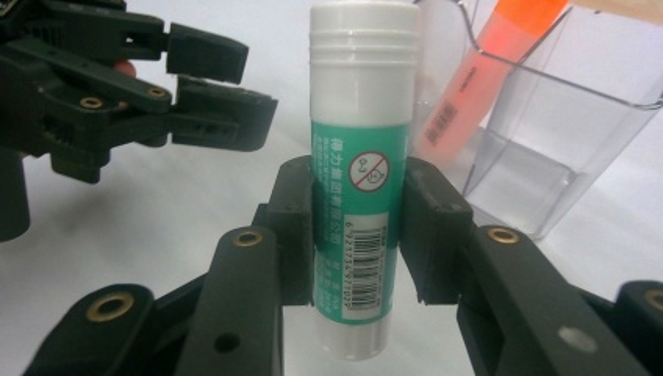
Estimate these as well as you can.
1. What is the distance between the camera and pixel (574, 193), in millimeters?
134 mm
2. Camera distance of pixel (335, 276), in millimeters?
96 mm
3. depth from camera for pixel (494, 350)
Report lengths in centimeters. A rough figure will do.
7 cm
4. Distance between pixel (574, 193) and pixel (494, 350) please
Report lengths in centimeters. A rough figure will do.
10 cm
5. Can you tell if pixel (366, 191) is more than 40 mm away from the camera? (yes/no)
Yes
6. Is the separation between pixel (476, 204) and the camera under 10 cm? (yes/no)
No
